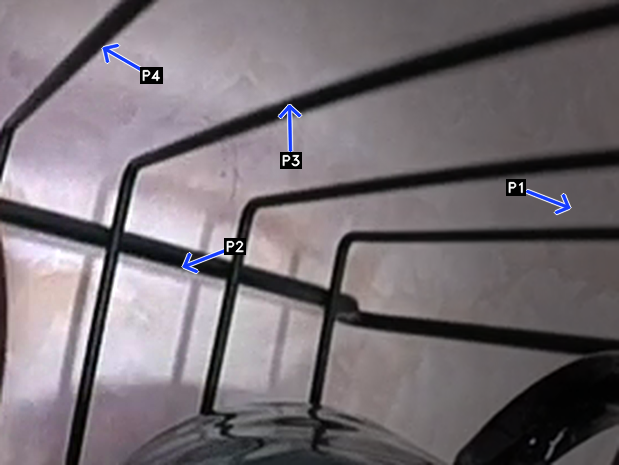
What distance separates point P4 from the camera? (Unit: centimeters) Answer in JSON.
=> {"estimate_cm": 17.5}
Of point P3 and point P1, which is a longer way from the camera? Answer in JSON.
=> {"estimate": "point P1"}
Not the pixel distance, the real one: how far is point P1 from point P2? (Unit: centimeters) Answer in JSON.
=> {"estimate_cm": 13.8}
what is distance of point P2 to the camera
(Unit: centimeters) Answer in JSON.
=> {"estimate_cm": 18.3}
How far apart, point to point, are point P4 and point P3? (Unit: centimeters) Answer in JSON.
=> {"estimate_cm": 4.8}
